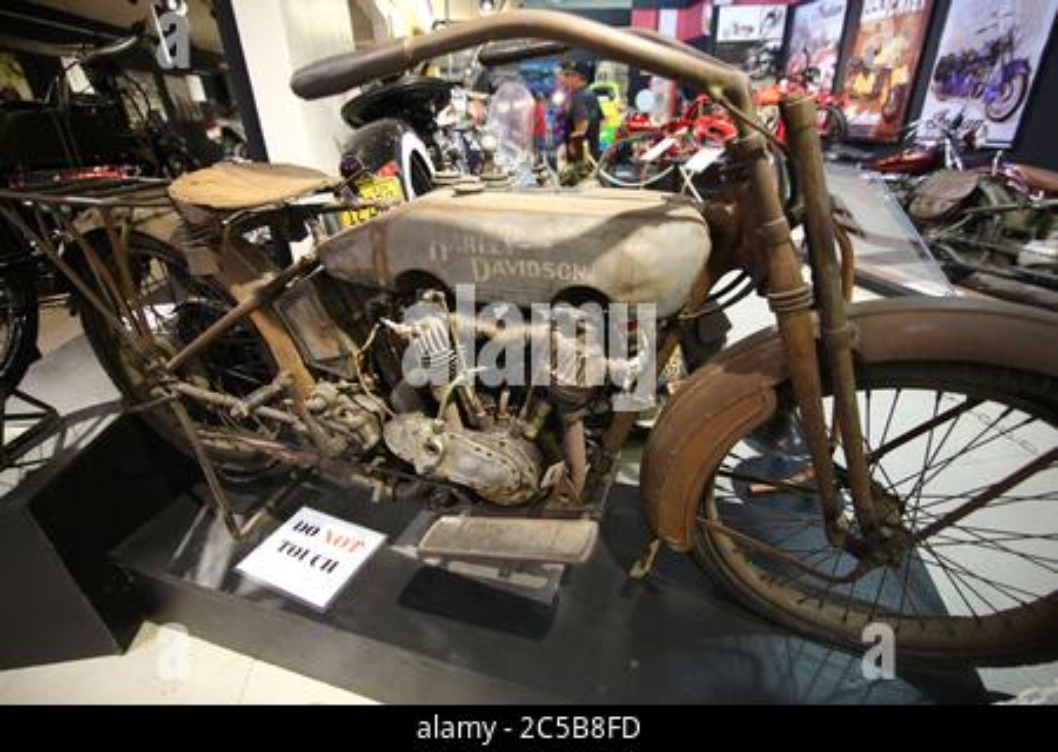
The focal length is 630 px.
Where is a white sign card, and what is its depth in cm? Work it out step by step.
Position in the image: (311, 558)
Edges: (236, 569), (384, 539)
Span in the image = sqrt((384 - 236)^2 + (569 - 539)^2) = 151 px
Physical span: about 27.8 cm
Distance = focal length * physical span / span in the image = 630 * 27.8 / 151 = 116.0 cm
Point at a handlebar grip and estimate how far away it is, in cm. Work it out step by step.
Position in the image: (349, 69)
Edges: (290, 85), (405, 55)
Span in the image = sqrt((405 - 290)^2 + (85 - 55)^2) = 119 px
Physical span: about 13.6 cm
Distance = focal length * physical span / span in the image = 630 * 13.6 / 119 = 72.0 cm
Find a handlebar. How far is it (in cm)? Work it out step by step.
Position in the image: (532, 29)
Edges: (297, 71), (739, 71)
Span in the image = 739 - 297 = 442 px
Physical span: about 47.3 cm
Distance = focal length * physical span / span in the image = 630 * 47.3 / 442 = 67.4 cm
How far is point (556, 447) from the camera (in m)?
1.00
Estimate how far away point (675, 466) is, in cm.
90.2
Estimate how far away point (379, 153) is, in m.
1.68
